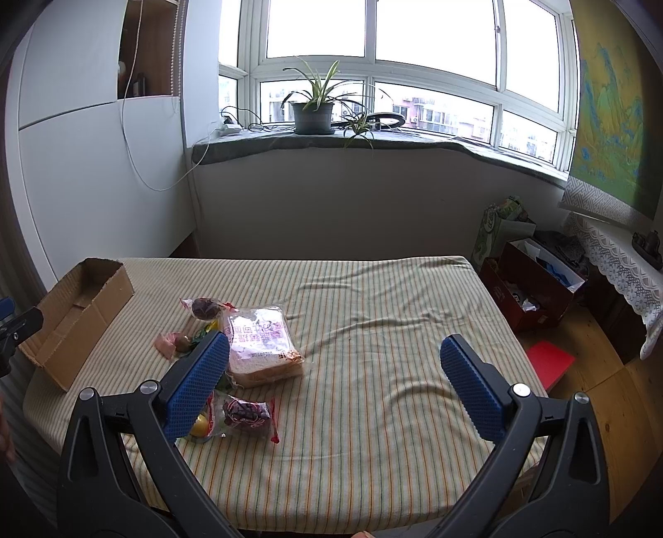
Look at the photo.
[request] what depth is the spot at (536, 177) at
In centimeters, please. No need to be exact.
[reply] 72cm
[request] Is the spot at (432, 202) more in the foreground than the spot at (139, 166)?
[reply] nope
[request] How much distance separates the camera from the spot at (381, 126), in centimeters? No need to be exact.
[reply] 111cm
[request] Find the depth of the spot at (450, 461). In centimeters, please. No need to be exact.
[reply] 17cm
